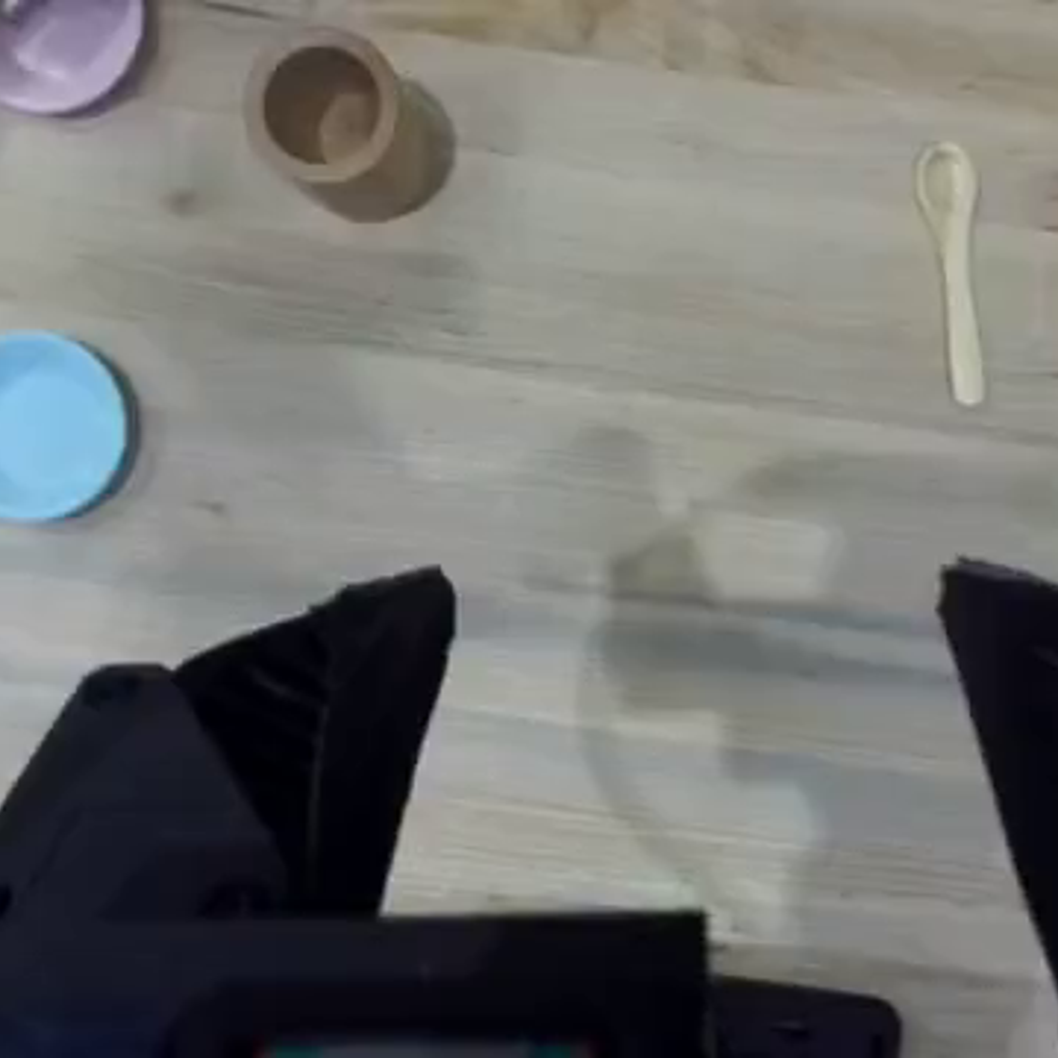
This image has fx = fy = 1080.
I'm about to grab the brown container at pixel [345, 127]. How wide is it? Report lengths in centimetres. 5.5 cm
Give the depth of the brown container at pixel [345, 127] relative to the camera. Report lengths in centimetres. 43.8 cm
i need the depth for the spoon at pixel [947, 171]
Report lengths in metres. 0.458 m
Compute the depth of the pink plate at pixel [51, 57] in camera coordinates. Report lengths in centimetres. 44.7 cm
